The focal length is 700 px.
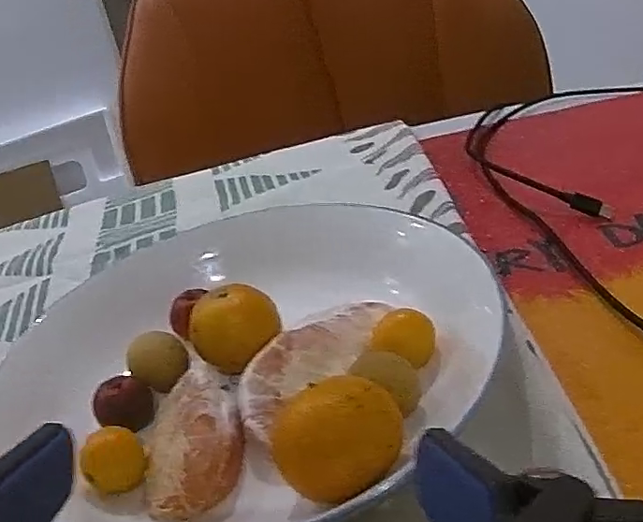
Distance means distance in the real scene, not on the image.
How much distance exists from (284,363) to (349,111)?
0.57m

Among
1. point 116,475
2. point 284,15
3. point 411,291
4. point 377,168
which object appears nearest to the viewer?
point 116,475

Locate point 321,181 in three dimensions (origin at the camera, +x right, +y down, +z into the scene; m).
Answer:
(0.000, -0.052, 0.457)

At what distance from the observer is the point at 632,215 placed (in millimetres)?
353

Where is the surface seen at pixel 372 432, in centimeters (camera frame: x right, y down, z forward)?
(1.6, 5.1, 20.3)

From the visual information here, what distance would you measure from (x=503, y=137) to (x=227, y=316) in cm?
28.0

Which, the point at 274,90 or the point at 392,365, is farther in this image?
the point at 274,90

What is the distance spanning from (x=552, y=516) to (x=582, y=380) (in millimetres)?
191

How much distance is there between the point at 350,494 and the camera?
0.20 metres

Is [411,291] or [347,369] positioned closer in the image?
[347,369]

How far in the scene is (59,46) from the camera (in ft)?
5.10

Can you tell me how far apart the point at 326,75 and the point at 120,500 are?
0.62 metres

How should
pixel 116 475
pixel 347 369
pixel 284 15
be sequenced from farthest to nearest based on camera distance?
pixel 284 15 → pixel 347 369 → pixel 116 475

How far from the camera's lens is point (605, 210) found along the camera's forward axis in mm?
357

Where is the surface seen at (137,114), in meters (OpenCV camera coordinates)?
(-0.182, -0.147, 0.672)

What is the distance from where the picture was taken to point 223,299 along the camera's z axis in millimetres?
285

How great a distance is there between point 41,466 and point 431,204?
27.5 centimetres

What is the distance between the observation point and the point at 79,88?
160.8cm

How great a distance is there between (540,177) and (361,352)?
0.672 ft

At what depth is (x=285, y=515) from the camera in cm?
21.6

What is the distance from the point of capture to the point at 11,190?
5.364 feet

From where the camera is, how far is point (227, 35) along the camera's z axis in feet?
2.37

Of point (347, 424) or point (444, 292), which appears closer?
point (347, 424)
